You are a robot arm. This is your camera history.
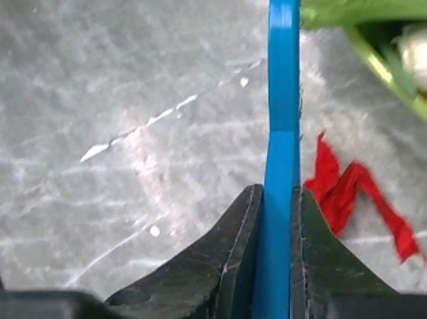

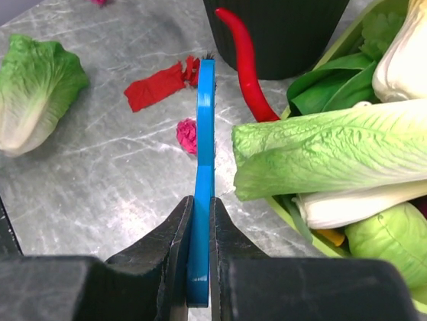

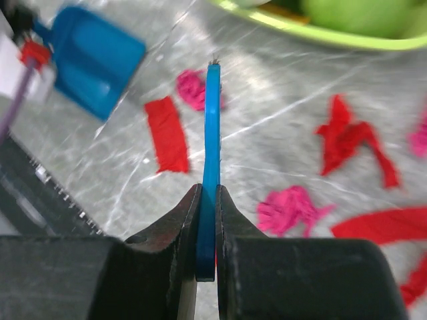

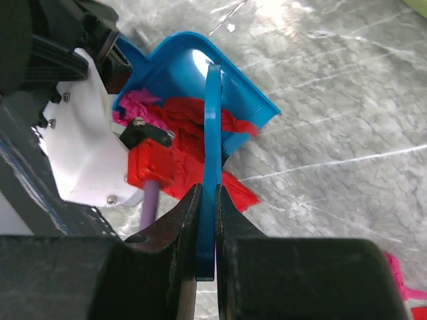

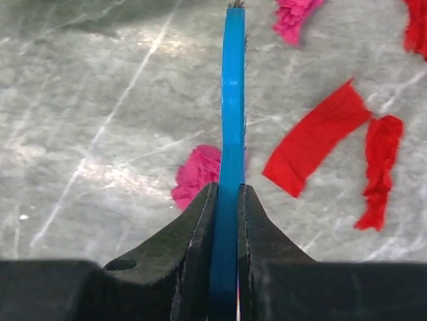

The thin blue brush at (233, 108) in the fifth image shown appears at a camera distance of 15.5 cm.
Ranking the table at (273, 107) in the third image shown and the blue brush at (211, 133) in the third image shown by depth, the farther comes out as the table.
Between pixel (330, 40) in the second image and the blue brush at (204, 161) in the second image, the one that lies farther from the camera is pixel (330, 40) in the second image.
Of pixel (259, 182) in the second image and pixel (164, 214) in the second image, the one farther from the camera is pixel (164, 214) in the second image.
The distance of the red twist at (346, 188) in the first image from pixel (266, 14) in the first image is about 16.8 cm.
